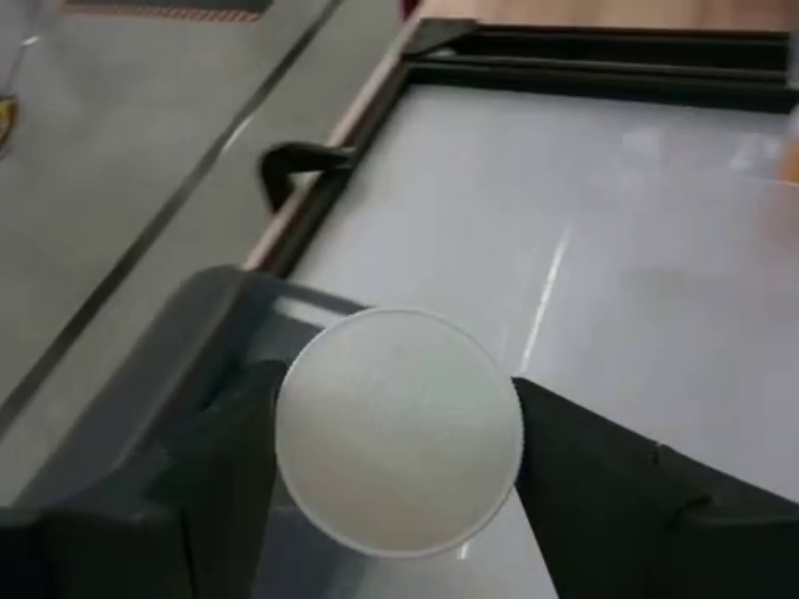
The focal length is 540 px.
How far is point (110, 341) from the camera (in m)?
1.543
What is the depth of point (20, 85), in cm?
260.9
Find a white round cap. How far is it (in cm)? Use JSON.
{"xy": [400, 430], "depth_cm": 9.4}
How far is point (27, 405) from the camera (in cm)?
148.4
